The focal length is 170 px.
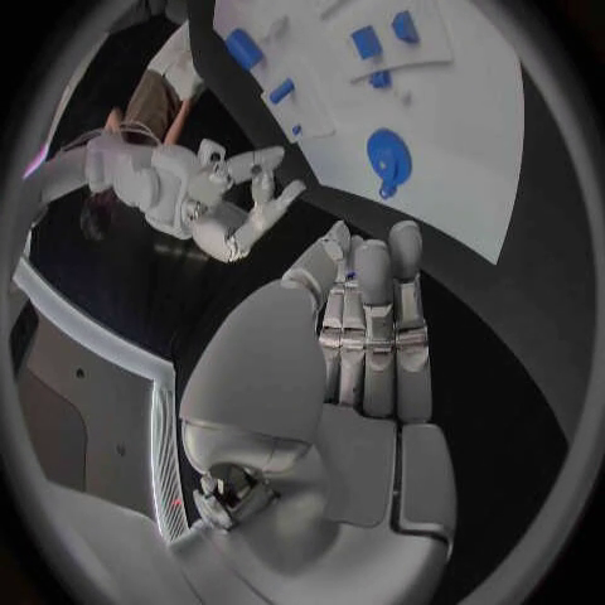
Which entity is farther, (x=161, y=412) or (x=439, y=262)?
(x=161, y=412)

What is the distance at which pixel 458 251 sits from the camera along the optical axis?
0.18 meters

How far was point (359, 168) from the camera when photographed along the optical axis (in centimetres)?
23.0

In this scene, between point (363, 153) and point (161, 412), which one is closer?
point (363, 153)

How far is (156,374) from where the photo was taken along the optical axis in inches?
42.36

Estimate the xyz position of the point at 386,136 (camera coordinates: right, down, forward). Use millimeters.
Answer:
(87, -144, 141)

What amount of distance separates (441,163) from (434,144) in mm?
18

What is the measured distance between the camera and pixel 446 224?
165 millimetres

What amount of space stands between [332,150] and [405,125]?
0.502 feet

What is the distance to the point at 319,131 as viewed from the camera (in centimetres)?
22.1

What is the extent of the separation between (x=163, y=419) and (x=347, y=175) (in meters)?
1.60

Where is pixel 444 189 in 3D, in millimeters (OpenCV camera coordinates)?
(151, -100, 136)

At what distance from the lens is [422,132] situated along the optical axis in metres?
0.11

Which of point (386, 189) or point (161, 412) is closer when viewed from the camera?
point (386, 189)

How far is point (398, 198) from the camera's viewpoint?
212mm

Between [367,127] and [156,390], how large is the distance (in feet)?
5.58

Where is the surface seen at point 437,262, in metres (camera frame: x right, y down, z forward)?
(0.221, -0.054, 0.236)

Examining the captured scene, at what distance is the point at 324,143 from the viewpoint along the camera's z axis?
0.25 m

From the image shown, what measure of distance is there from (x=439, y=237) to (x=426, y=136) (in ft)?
0.41

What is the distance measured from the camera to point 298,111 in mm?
210

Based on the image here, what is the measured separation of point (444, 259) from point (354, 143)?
0.639ft
